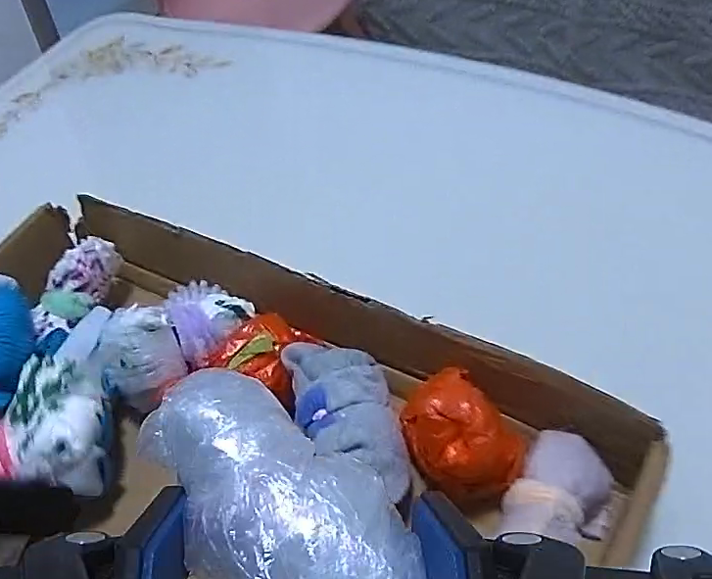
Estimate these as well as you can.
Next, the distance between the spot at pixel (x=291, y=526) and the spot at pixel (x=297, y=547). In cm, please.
0.4
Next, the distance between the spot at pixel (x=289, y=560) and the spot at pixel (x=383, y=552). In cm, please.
1.8
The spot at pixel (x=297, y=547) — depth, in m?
0.105
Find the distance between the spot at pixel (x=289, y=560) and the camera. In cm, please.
10.3
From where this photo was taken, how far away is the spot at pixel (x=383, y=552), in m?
0.106
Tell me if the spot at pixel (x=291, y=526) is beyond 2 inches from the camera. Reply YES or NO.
YES
